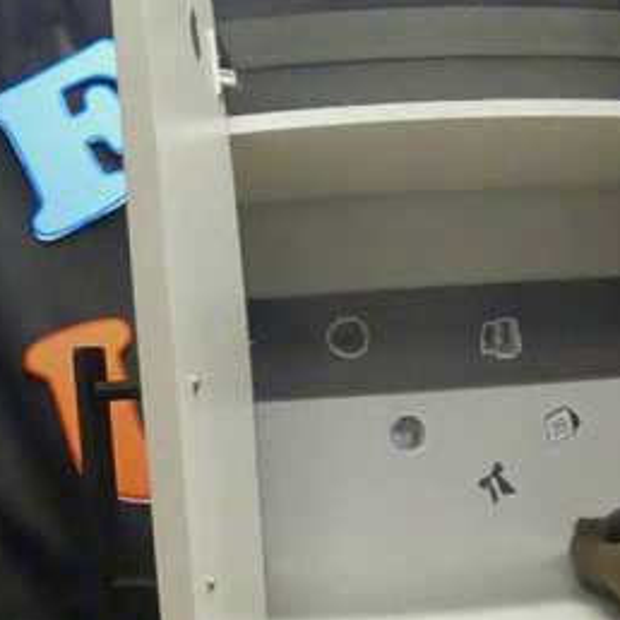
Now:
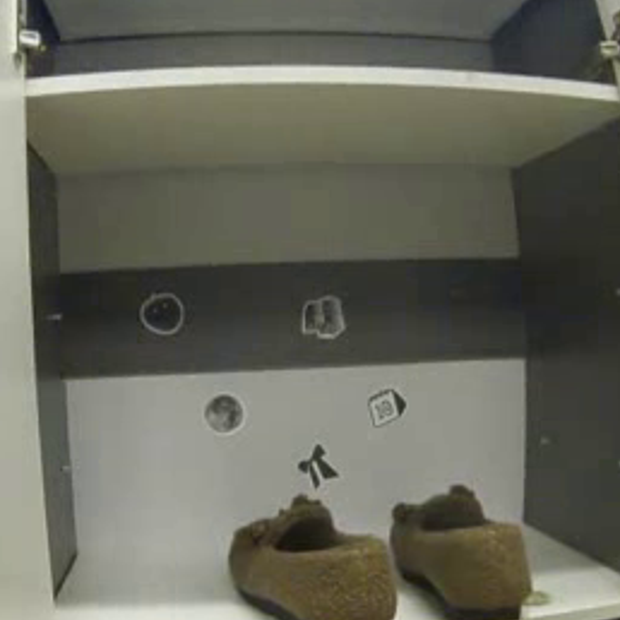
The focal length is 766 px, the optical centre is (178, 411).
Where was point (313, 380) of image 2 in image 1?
[492, 399]
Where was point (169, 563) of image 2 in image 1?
[361, 577]
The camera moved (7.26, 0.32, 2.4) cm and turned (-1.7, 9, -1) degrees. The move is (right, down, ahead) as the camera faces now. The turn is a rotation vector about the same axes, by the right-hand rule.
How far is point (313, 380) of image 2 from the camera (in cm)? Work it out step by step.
Same point in image 1: (492, 399)
Lens distortion: too large to triangulate
Estimated depth ≈ 79.2 cm
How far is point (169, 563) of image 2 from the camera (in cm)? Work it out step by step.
Same point in image 1: (361, 577)
Lens distortion: too large to triangulate
Estimated depth ≈ 74.8 cm
